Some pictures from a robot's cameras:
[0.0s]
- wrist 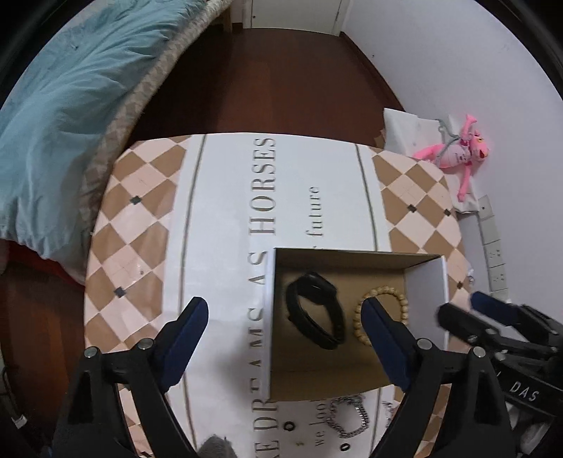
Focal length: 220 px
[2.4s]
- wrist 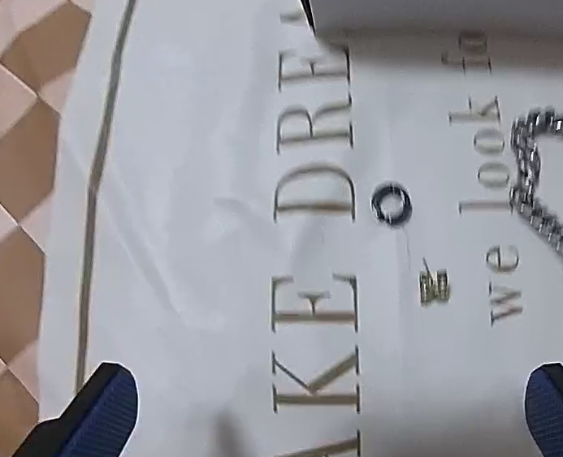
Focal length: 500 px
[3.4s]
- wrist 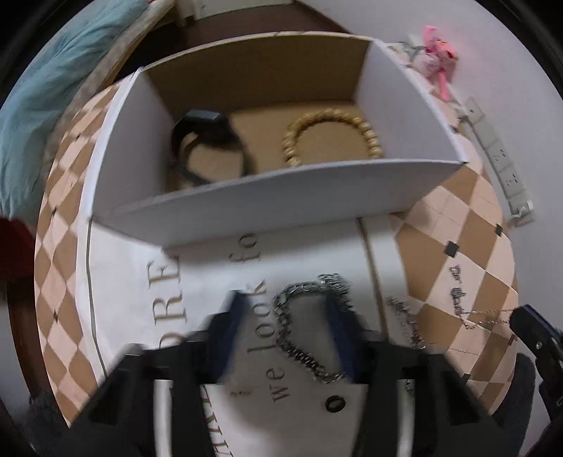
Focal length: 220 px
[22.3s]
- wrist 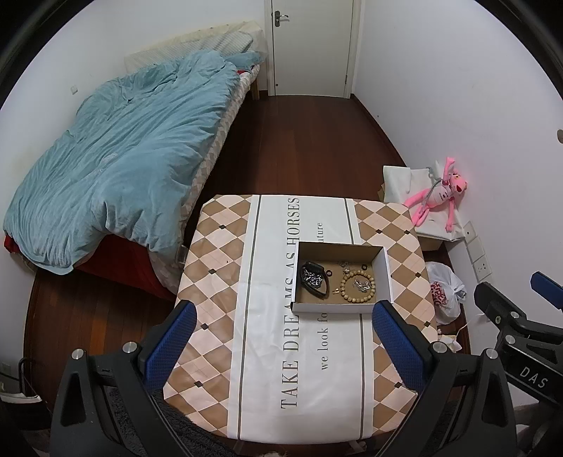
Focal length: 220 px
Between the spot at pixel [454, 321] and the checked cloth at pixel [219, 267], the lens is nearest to the checked cloth at pixel [219, 267].
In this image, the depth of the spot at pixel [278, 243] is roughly 49 centimeters.
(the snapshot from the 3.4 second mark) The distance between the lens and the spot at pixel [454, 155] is 8 centimeters.
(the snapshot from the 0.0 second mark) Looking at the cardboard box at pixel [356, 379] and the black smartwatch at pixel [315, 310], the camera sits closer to the cardboard box.
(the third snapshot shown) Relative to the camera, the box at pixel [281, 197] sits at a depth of 9 centimeters.
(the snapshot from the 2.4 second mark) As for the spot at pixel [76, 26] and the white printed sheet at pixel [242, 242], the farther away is the spot at pixel [76, 26].
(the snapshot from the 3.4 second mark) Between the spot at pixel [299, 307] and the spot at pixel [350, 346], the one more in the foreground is the spot at pixel [350, 346].
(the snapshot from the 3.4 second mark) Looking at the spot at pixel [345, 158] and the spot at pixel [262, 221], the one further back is the spot at pixel [345, 158].
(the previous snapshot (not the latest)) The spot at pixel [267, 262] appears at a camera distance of 14 centimeters.
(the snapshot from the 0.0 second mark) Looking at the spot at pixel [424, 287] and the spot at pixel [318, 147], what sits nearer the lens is the spot at pixel [424, 287].
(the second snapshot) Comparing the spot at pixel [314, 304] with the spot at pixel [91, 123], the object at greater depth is the spot at pixel [91, 123].
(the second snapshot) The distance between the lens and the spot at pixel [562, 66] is 17 centimeters.
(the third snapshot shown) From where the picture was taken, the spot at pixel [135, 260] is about 14 centimeters away.
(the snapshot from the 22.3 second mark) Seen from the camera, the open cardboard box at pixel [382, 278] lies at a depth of 39 centimeters.
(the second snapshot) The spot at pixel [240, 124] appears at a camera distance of 19 centimeters.
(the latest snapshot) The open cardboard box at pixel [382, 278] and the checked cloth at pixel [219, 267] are 34 centimeters apart.
